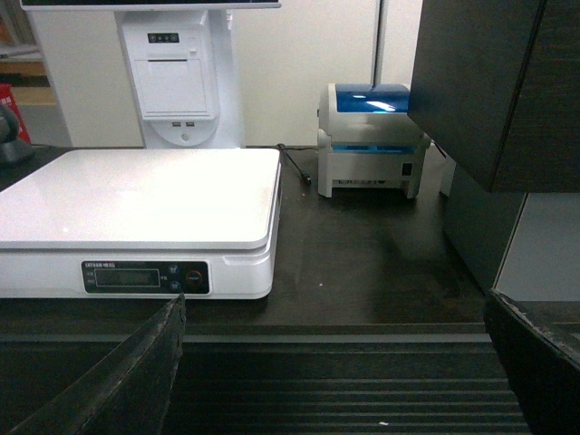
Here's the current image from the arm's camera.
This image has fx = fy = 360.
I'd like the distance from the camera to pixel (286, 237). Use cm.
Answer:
approx. 53.9 cm
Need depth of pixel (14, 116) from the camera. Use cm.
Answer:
approx. 78.6 cm
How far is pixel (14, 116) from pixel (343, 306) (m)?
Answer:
approx. 0.827 m
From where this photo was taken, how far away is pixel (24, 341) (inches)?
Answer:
approx. 14.9 in
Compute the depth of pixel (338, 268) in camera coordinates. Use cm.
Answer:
approx. 47.4 cm
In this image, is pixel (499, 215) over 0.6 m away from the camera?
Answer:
nope
